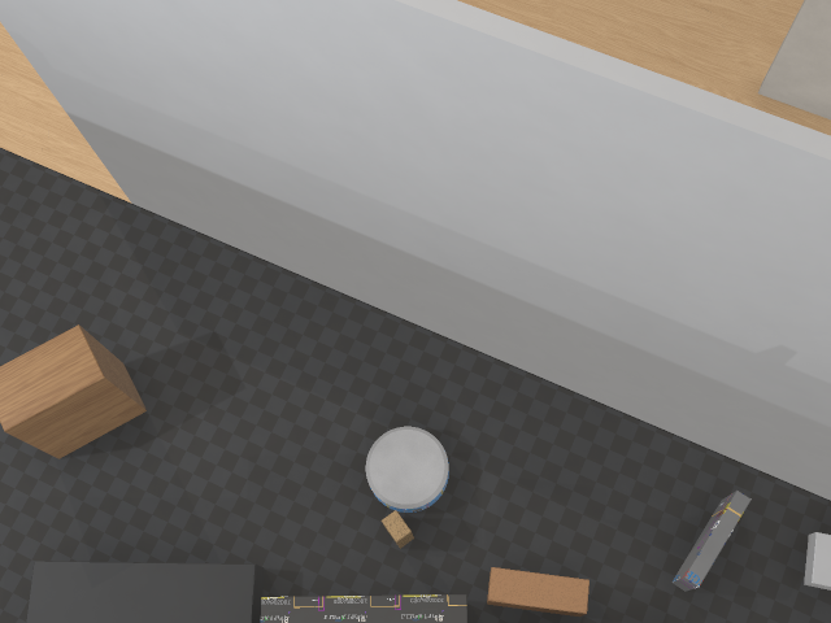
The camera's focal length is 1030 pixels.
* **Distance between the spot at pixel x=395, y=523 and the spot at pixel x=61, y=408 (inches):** 13.5
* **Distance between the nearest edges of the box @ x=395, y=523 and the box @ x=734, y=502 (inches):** 10.4
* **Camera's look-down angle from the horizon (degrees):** 71
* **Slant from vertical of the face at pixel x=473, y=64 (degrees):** 0
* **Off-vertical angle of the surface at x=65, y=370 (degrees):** 90
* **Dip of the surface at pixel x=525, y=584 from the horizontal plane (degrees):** 0
